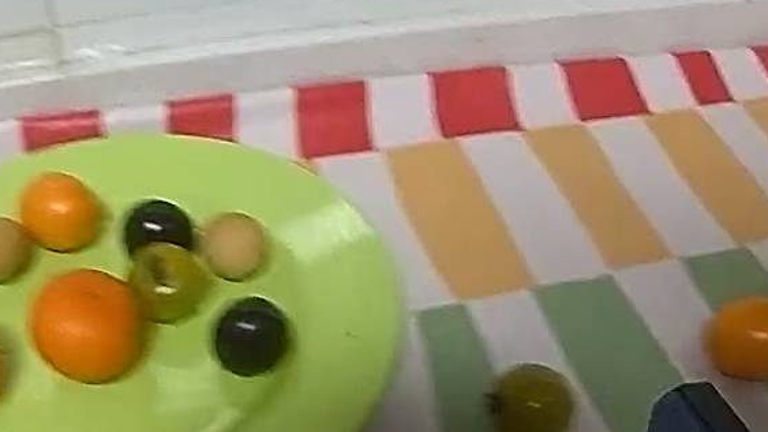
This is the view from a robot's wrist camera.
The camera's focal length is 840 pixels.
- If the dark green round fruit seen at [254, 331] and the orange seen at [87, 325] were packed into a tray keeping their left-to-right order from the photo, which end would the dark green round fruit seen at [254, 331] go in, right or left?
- right
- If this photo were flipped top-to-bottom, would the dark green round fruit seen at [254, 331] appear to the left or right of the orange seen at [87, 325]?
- right
